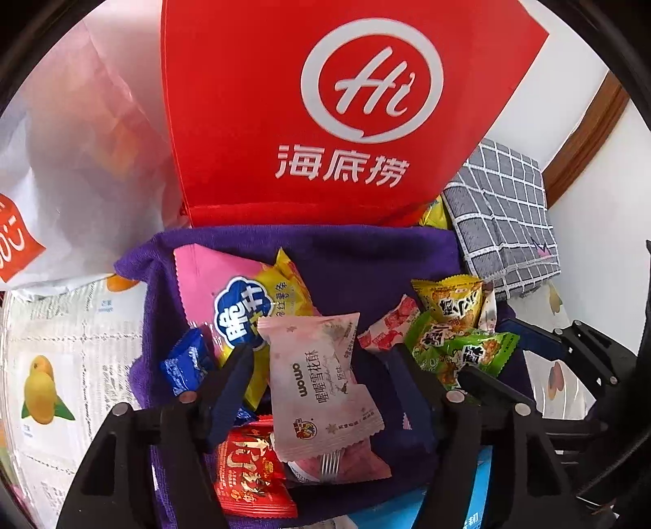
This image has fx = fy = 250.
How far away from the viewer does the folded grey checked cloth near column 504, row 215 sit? 25.7cm
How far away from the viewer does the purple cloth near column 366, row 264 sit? 22.4cm
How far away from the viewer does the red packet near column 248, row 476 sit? 10.4cm
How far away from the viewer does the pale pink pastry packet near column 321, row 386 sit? 10.5cm
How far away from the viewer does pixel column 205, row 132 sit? 10.9cm
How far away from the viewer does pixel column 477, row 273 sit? 21.4cm
